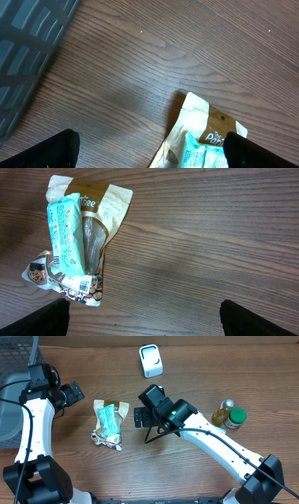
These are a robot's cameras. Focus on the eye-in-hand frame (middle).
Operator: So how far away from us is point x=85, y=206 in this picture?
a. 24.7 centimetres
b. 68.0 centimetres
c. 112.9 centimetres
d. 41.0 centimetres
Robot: a
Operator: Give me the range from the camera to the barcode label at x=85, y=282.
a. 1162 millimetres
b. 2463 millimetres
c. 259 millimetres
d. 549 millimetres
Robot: c
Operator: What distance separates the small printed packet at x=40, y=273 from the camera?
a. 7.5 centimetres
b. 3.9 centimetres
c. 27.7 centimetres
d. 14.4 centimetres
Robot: c
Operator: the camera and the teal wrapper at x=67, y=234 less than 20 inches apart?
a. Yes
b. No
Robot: a
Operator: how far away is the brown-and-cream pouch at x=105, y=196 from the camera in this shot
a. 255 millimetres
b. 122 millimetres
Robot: a
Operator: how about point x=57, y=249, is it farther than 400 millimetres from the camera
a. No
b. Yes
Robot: a
